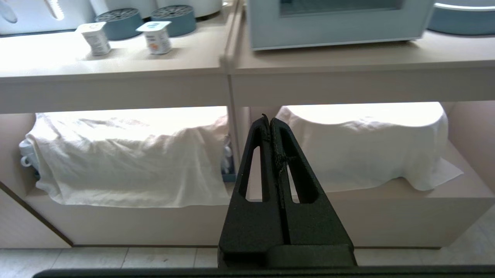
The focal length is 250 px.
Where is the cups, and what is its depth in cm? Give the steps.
Pixel: (157, 37)
Endpoints: (153, 21), (153, 54)
Apparent size = 54 - 21 = 33 px
Physical size ≈ 7.3 cm
Distance = focal length × physical size / apparent size = 250 × 7.3 / 33 = 55.3 cm
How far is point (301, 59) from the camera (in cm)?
54.7
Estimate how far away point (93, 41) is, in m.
0.604
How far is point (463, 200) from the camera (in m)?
0.856
